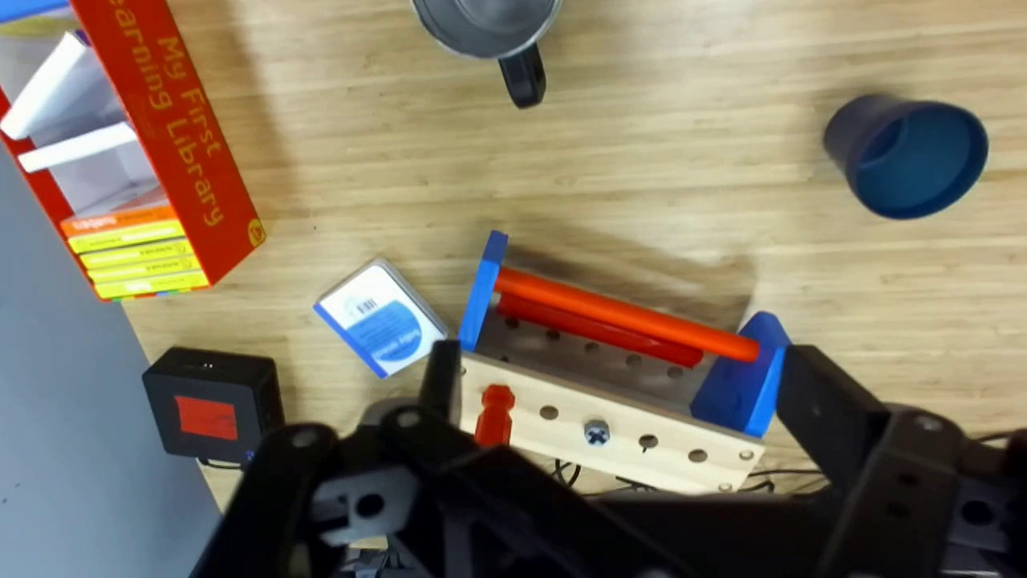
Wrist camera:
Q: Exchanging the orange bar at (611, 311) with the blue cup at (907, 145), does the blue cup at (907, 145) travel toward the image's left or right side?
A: Left.
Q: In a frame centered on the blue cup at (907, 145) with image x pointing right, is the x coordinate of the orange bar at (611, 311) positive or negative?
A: Negative.
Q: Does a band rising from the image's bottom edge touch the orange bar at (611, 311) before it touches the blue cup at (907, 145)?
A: Yes.
